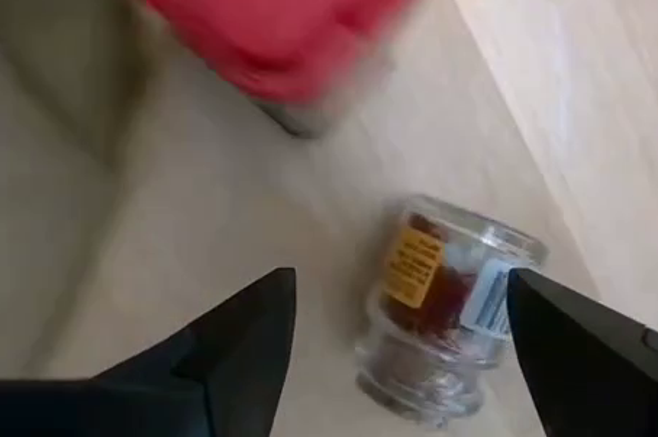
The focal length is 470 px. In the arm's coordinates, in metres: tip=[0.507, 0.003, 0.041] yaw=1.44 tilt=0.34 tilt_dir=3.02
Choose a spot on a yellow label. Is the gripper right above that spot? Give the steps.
Yellow label: at (415, 258)
Where the gripper would land: (396, 269)
Offset right in the image: about 0.006 m
Offset up in the image: about 0.004 m
Image right, in the arm's axes = (cos(yaw), sin(yaw)) = (cos(1.44), sin(1.44)) = (0.130, 0.991)
Image up, in the arm's axes = (-sin(yaw), cos(yaw)) = (-0.991, 0.130)
Move = offset right * image right + offset up * image up = 0.006 * (0.130, 0.991) + 0.004 * (-0.991, 0.130) = (-0.003, 0.006) m
New position = tip + move = (0.507, 0.003) + (-0.003, 0.006) = (0.504, 0.009) m
Length of the move = sqrt((-0.003)^2 + 0.006^2) = 0.007 m
Lined up (within 0.02 m)? 0.007 < 0.02, so yes
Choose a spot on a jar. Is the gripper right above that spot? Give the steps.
Jar: at (436, 337)
Where the gripper would land: (396, 269)
Offset right in the image: about 0.011 m
Offset up in the image: about -0.018 m
Image right, in the arm's axes = (cos(yaw), sin(yaw)) = (cos(1.44), sin(1.44)) = (0.130, 0.991)
Image up, in the arm's axes = (-sin(yaw), cos(yaw)) = (-0.991, 0.130)
Move = offset right * image right + offset up * image up = 0.011 * (0.130, 0.991) + (-0.018) * (-0.991, 0.130) = (0.019, 0.009) m
New position = tip + move = (0.507, 0.003) + (0.019, 0.009) = (0.526, 0.012) m
Length of the move = sqrt(0.019^2 + 0.009^2) = 0.021 m
Lined up (within 0.02 m)? 0.021 >= 0.02, so no
